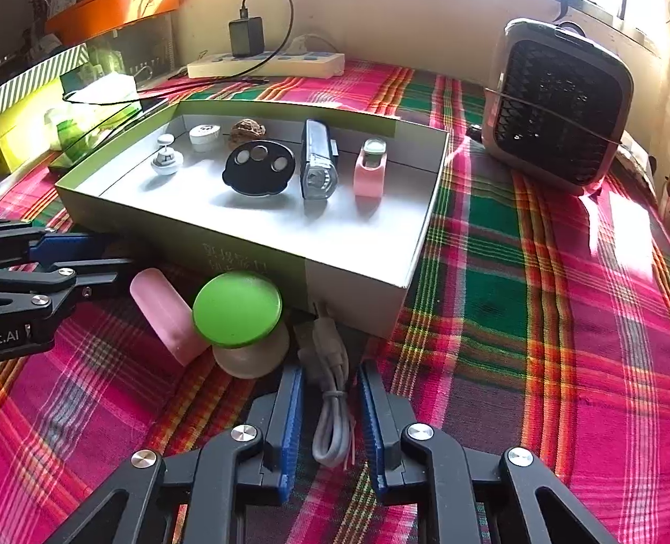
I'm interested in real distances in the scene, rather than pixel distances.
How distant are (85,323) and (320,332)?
13.0 centimetres

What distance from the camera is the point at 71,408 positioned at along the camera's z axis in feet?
0.355

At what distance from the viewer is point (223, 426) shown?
112 mm

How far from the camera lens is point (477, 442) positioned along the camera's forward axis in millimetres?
109

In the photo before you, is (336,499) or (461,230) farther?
(461,230)

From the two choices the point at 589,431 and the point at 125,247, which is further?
the point at 125,247

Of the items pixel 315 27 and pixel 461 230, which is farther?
pixel 315 27

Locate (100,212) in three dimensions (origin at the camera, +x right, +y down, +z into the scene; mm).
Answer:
(-141, -38, 160)

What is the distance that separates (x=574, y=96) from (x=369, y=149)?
166 mm

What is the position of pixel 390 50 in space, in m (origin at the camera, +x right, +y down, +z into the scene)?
(0.094, -0.370, 0.454)

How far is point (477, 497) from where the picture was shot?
0.061 metres

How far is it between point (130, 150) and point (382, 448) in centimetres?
28.2

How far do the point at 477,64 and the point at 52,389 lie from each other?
62.2cm

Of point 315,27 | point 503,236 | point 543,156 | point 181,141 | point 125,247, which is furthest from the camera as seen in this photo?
point 315,27

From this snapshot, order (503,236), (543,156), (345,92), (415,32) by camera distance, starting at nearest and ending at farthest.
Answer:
1. (503,236)
2. (543,156)
3. (345,92)
4. (415,32)

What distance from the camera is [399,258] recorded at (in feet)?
0.558

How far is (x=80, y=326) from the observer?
0.138m

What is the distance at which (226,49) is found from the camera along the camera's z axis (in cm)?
51.6

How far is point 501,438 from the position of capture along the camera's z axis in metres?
0.109

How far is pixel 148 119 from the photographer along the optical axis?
0.764 ft

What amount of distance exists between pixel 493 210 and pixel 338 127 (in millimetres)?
127

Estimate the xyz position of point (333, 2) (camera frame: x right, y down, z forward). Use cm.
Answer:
(0.1, -45.1, 41.5)

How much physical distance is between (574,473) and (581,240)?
0.166 meters
